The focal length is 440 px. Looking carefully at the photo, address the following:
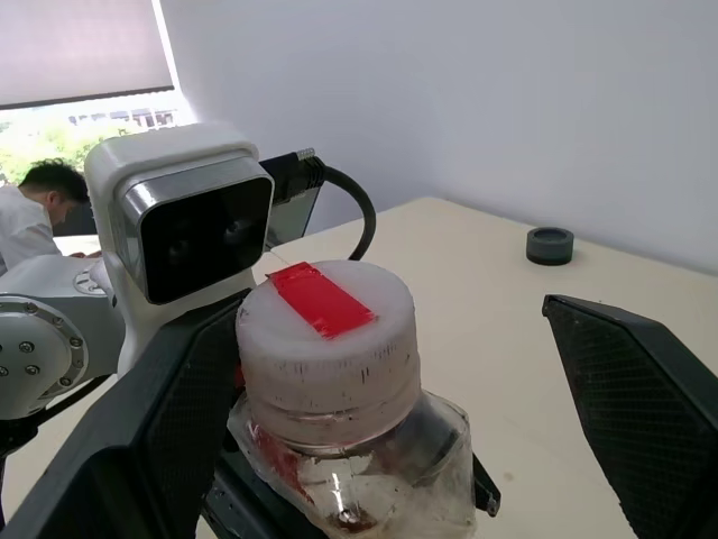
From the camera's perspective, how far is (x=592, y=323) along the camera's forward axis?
0.08 metres

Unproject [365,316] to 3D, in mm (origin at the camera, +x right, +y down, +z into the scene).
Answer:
(2, 9, 89)

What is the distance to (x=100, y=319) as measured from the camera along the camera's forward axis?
0.19 metres

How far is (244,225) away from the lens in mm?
134

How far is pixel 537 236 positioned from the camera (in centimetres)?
62.0

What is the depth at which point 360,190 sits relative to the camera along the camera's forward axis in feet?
0.64

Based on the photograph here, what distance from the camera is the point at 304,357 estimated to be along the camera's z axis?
0.265 feet

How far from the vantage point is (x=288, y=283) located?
0.340 ft

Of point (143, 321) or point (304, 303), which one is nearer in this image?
point (304, 303)

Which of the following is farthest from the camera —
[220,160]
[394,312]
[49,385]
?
[49,385]

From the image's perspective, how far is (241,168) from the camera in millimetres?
126

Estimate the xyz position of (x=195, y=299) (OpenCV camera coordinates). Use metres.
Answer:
(-0.053, 0.010, 0.147)

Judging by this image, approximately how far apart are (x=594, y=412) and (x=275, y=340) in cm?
6.2

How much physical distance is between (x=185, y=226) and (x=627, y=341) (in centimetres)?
10.5

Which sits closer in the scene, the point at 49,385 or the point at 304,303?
the point at 304,303

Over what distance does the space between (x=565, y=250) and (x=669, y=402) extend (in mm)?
576

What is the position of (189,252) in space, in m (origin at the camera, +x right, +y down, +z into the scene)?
(-0.047, -0.005, 0.127)

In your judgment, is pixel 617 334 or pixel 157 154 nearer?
pixel 617 334

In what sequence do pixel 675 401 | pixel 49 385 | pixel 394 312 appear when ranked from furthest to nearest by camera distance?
1. pixel 49 385
2. pixel 394 312
3. pixel 675 401

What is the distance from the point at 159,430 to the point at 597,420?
75mm

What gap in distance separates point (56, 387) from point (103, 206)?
0.13 meters

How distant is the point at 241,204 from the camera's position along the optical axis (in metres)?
0.13

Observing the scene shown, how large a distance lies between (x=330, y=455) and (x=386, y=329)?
2.9cm
